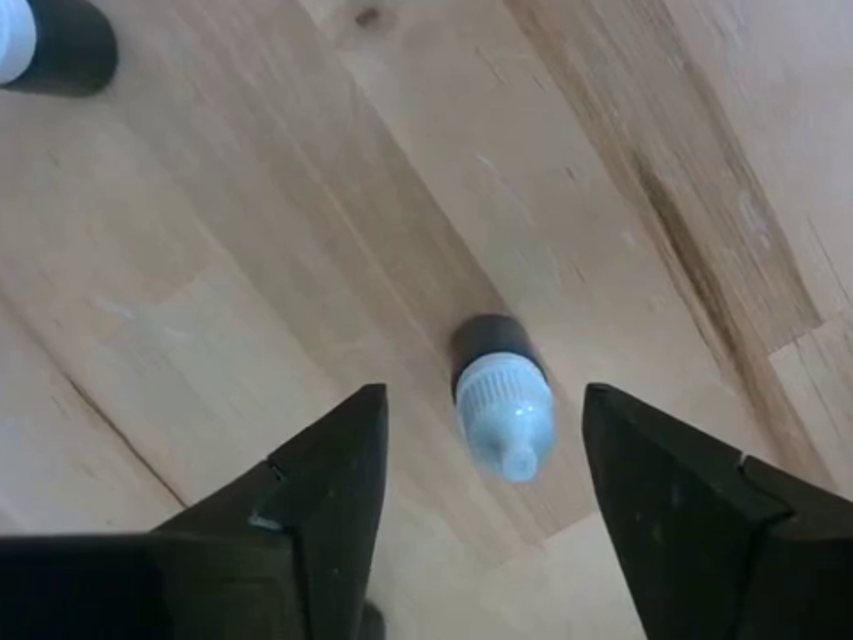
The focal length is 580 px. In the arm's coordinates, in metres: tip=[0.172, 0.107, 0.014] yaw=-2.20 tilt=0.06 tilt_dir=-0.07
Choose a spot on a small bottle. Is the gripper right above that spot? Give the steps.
Small bottle: pixel (503, 393)
Spot straight below the gripper: (499, 416)
Error right in the image ~ 0.000 m
Error up in the image ~ 0.010 m
Image right, in the arm's axes = (cos(yaw), sin(yaw)) = (cos(-2.20), sin(-2.20)) = (-0.589, -0.808)
Image up, in the arm's axes = (-sin(yaw), cos(yaw)) = (0.808, -0.589)
Move = error right * image right + error up * image up = 0.000 * (-0.589, -0.808) + 0.010 * (0.808, -0.589) = (0.008, -0.006) m
Goal = tip + move = (0.172, 0.107) + (0.008, -0.006) = (0.180, 0.101) m
Distance to move = sqrt(0.008**2 + (-0.006)**2) = 0.010 m
Lined up (within 0.02 m)? 0.010 < 0.02, so yes
